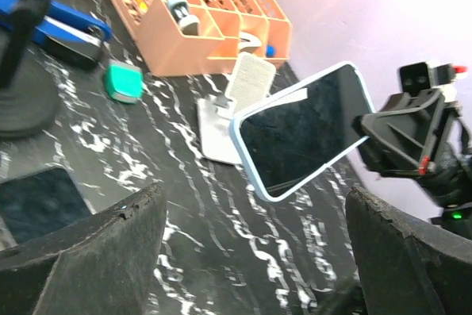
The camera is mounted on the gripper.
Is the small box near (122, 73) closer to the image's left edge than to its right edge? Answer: yes
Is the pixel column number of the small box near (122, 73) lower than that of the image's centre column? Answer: yes
